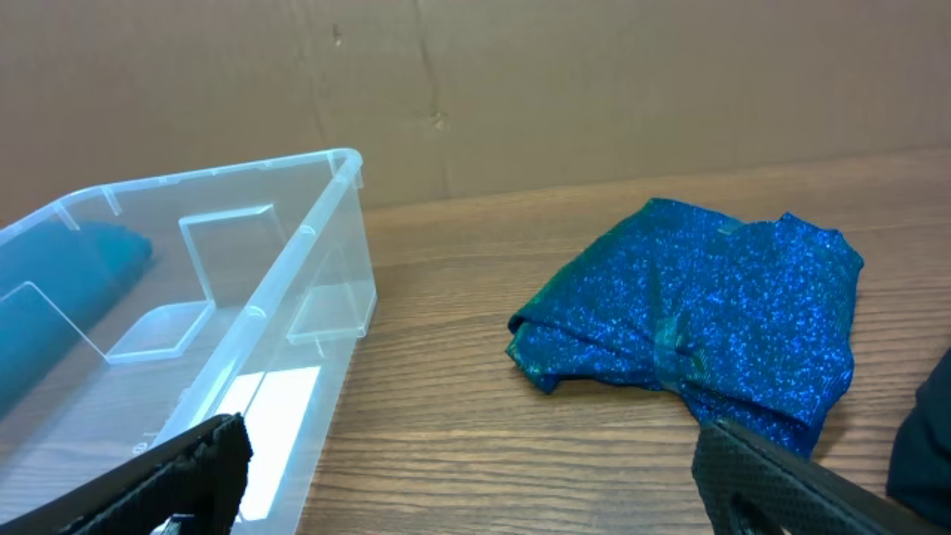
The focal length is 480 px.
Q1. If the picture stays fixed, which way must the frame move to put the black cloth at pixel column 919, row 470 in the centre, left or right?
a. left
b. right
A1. b.

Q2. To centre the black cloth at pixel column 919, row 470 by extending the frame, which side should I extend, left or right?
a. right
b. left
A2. a.

